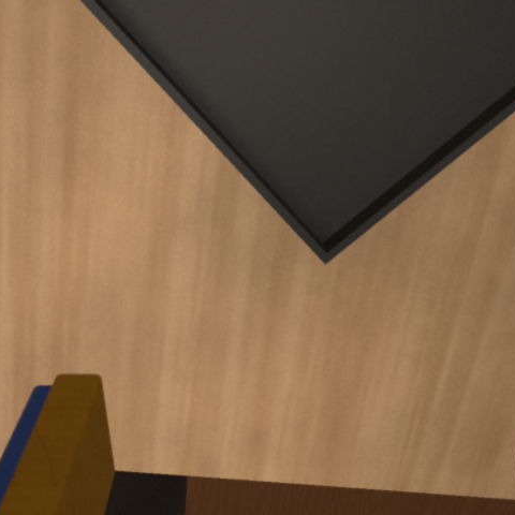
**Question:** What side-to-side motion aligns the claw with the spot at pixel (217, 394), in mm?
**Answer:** 28 millimetres left.

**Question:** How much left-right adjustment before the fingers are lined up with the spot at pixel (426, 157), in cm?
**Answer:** 4 centimetres right.

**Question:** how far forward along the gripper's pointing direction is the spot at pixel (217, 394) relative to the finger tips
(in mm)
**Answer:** 104 millimetres.

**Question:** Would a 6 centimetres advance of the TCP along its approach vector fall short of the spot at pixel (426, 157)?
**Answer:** Yes.

